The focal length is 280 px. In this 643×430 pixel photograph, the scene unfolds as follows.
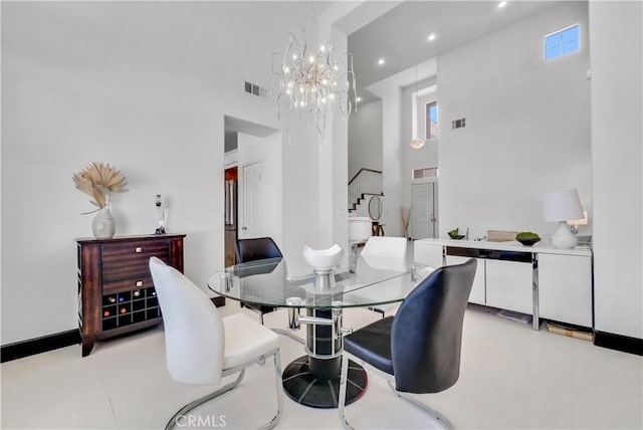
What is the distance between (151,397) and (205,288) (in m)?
1.77

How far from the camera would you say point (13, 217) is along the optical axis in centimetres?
231

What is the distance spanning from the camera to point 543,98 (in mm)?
5793

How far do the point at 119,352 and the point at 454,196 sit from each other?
6963 mm

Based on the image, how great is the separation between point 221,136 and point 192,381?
2.97 metres

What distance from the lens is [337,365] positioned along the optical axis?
6.41 ft

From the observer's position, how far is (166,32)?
317 cm

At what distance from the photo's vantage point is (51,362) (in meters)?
2.26

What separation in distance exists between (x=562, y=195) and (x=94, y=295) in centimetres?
441

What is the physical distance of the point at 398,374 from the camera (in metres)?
1.27

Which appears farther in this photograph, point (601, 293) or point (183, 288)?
point (601, 293)

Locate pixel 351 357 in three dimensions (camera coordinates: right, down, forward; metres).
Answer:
(0.16, 0.78, 1.54)

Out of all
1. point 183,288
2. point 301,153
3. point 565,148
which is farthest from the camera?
point 565,148

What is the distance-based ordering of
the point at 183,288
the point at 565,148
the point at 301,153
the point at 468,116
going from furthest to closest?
the point at 468,116
the point at 565,148
the point at 301,153
the point at 183,288

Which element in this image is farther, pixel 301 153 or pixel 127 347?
pixel 301 153

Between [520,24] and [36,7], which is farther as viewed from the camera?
[520,24]

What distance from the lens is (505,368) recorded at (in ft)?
6.97

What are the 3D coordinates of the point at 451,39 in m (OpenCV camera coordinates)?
(2.98, -4.02, 6.43)

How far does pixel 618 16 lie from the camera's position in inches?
96.1

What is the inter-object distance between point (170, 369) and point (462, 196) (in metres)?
6.96

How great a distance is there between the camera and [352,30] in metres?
4.79

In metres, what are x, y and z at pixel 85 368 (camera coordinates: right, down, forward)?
(-1.82, 1.18, 2.17)

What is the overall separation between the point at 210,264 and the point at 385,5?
4459 mm
